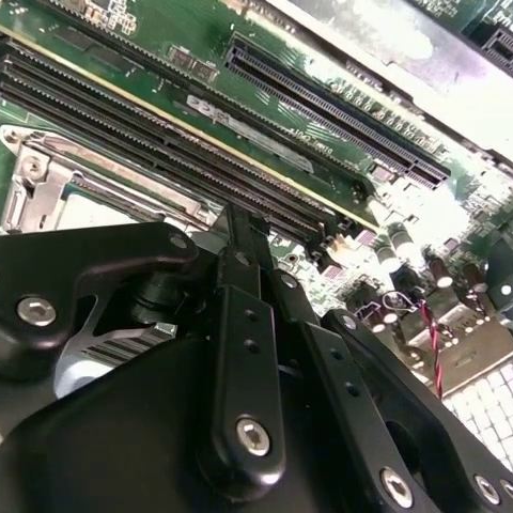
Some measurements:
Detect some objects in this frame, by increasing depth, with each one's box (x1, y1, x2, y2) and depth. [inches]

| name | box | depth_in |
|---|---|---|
| black expansion slot | [226, 37, 451, 189] | 5.1 |
| black expansion slot | [33, 0, 362, 189] | 5.5 |

